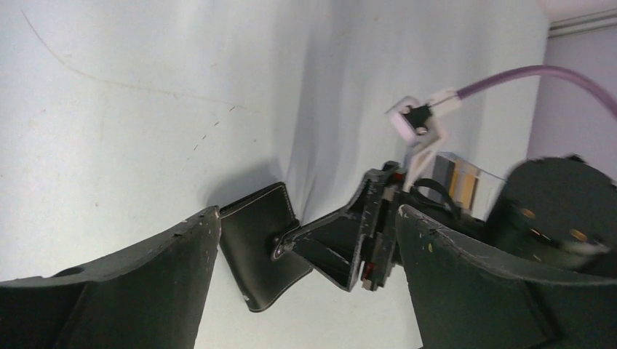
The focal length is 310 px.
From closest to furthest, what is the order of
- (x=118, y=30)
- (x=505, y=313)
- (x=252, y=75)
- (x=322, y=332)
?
(x=505, y=313) → (x=118, y=30) → (x=252, y=75) → (x=322, y=332)

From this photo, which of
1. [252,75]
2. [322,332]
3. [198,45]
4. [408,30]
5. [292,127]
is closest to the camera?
[198,45]

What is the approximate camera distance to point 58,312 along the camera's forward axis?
0.054m

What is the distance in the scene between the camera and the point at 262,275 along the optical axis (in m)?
0.290

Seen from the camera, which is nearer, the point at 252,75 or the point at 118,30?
the point at 118,30

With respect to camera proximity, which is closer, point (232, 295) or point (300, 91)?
point (232, 295)

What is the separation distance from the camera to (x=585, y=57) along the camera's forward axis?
2.335 feet

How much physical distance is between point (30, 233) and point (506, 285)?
256 millimetres

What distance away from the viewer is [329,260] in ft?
0.906

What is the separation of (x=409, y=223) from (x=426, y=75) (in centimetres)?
37.3

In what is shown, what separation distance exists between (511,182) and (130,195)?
0.248 meters

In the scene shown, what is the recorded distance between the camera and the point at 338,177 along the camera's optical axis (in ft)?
1.173

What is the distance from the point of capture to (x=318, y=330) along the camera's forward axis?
1.201 feet

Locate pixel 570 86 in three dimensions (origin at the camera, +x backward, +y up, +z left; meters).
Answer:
(-0.722, 0.207, -0.606)

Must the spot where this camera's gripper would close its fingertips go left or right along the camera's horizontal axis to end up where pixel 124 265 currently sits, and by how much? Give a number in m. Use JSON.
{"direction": "left", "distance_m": 0.046}

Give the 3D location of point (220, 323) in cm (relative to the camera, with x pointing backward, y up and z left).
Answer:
(-28.6, -13.7, 8.3)

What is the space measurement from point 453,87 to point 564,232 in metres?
0.394

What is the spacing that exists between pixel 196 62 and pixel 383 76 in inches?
9.04

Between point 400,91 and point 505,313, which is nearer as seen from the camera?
point 505,313

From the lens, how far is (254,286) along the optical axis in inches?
11.30

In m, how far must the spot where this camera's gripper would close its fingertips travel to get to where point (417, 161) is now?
0.120

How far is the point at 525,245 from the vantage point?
160mm

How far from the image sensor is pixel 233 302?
0.292 metres

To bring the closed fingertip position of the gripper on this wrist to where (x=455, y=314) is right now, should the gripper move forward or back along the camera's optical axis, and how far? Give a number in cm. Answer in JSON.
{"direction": "back", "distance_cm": 6.1}

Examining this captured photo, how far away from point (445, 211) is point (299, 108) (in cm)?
16.6

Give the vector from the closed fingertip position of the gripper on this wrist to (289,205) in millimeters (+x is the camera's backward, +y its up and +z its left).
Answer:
(-156, -11, 19)

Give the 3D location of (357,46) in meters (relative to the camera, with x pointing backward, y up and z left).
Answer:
(-0.352, 0.145, -0.053)
